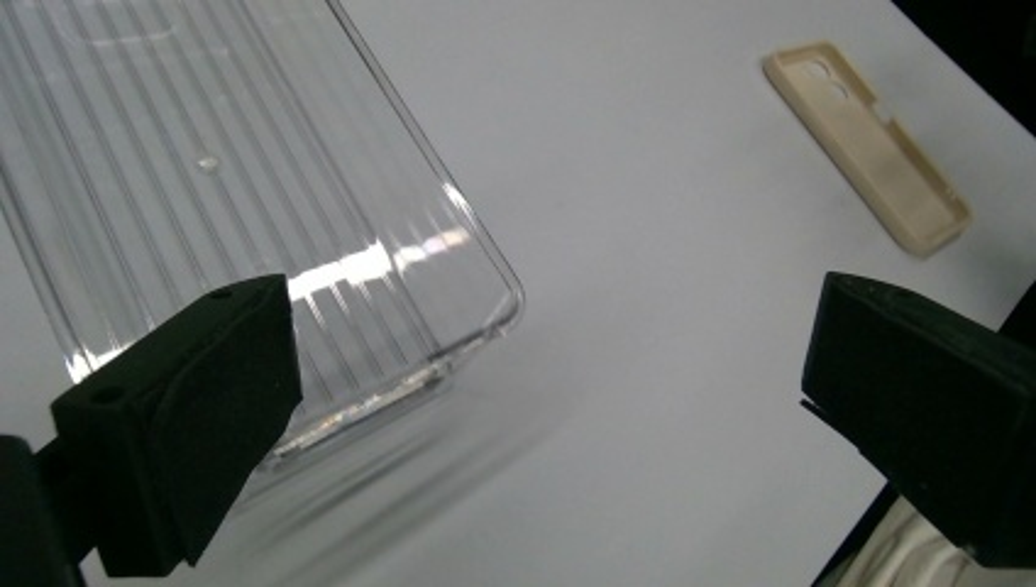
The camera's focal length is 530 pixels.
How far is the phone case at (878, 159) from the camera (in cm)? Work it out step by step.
Actual size ~ 17.3 cm
Edges: (786, 49), (947, 242)
Size in pixels = sqrt((947 - 786)**2 + (242 - 49)**2) = 251 px
Distance from the camera = focal length * actual size / size in pixels = 530 * 17.3 / 251 = 36.5 cm
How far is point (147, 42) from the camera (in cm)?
22.5
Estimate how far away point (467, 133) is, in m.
0.262
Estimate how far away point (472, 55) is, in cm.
28.7
